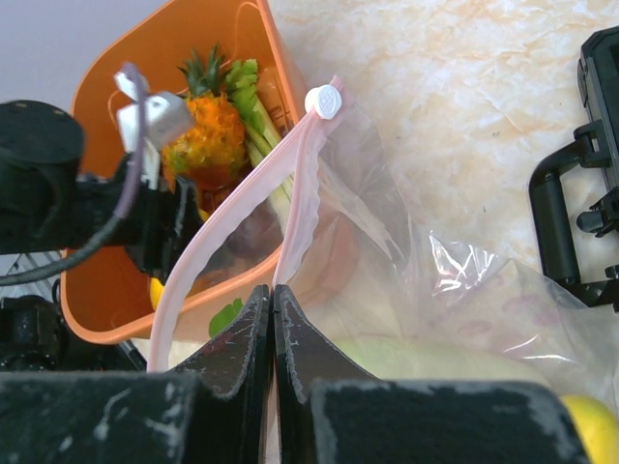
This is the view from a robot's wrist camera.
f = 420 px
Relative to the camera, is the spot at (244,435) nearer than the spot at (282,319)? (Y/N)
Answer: Y
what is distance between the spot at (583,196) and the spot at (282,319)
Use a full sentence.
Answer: The 3D distance between the spot at (583,196) and the spot at (282,319) comes to 37.1 cm.
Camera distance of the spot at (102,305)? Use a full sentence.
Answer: The spot at (102,305) has a depth from the camera of 40.6 cm.
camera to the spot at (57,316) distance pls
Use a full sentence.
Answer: Seen from the camera, the spot at (57,316) lies at a depth of 48.4 cm.
